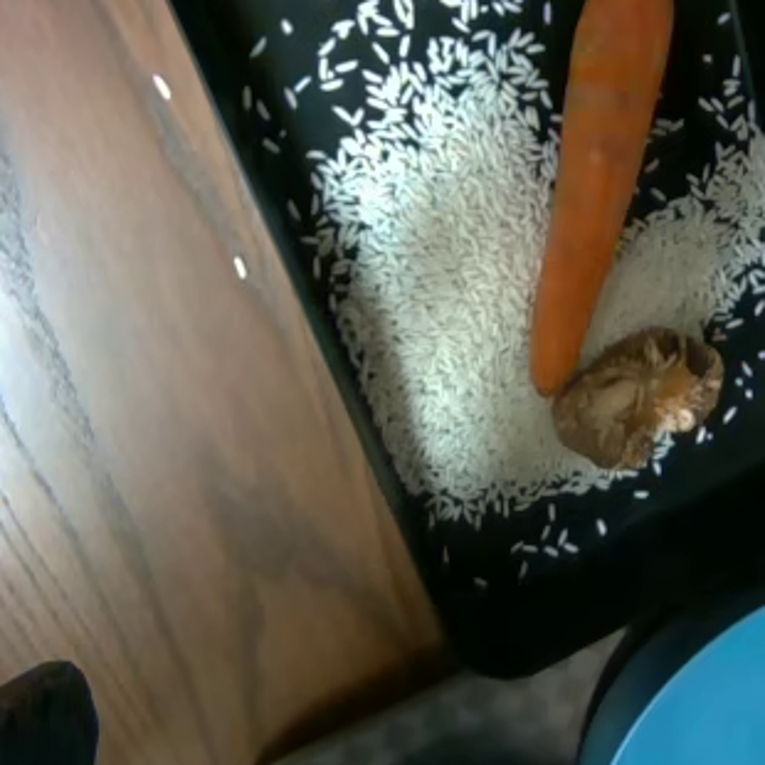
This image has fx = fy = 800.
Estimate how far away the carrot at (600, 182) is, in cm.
24.9
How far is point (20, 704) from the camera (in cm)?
8.1
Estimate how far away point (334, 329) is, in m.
0.26
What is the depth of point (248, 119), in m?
0.23
